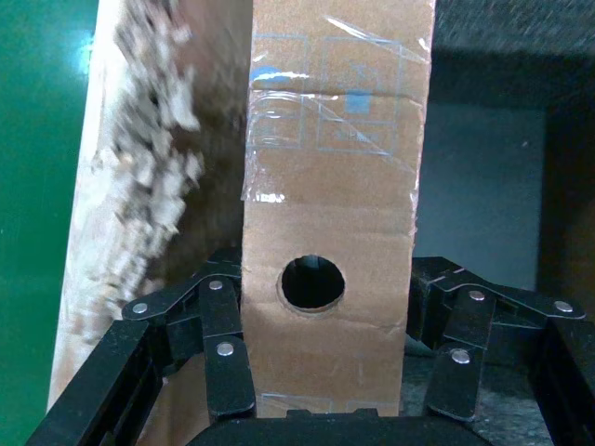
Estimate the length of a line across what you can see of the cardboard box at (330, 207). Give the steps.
Actual size ≈ 5.1 cm
Endpoints: (246, 203), (415, 212)
Apparent size = √((415 - 246)² + (212 - 203)²) = 169 px
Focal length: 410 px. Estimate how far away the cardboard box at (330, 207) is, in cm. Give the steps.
Distance = focal length × actual size / apparent size = 410 × 5.1 / 169 = 12.4 cm
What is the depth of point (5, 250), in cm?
35.7
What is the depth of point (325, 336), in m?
0.126
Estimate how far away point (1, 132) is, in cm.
35.1
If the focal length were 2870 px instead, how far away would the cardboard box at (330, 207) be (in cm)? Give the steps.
Distance = focal length × actual size / apparent size = 2870 × 5.1 / 169 = 86.6 cm
